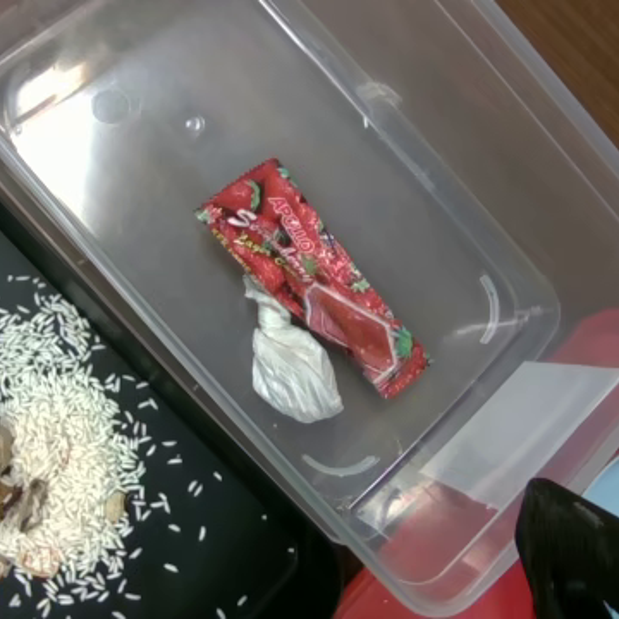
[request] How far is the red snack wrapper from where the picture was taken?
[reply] about 281 mm
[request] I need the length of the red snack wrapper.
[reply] about 135 mm
